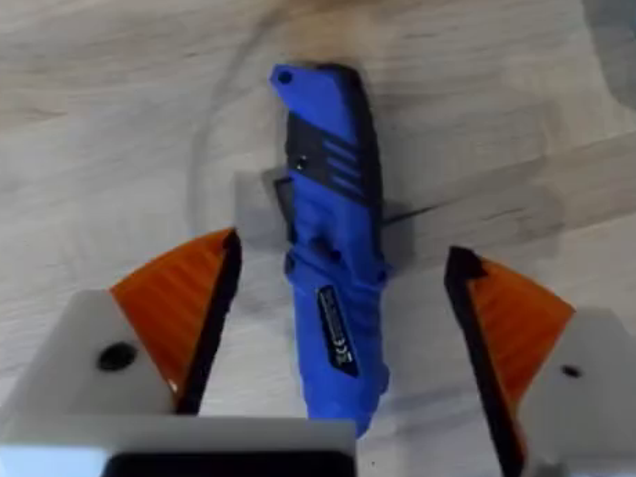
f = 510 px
**how far is the surface at x=425, y=286 from the surface at x=615, y=219 in real life
Round it. Use a full sentence.**
A straight line from the surface at x=615, y=219 to the surface at x=425, y=286 would be 5 in long.

**20 in: is the surface at x=170, y=111 farther than that from the camera? True or false?**
False.

**If I'm looking through this camera, how far away is the surface at x=425, y=286? Round it. Use a full sentence.**
Along the camera's viewing axis, the surface at x=425, y=286 is 12 in out.

**distance camera the surface at x=347, y=190
Round it. Use a full sentence.**
Along the camera's viewing axis, the surface at x=347, y=190 is 10 in out.

**From the viewpoint of this shot, is the surface at x=333, y=390 under 7 in away? True or false?**
False.

**What is the distance between the camera and the surface at x=140, y=51? Round it. Use a full sentence.**
The range from the camera to the surface at x=140, y=51 is 11 in.

**The surface at x=140, y=51 and the surface at x=333, y=390: distance? Round it. Use a full sentence.**
The distance from the surface at x=140, y=51 to the surface at x=333, y=390 is 8 in.

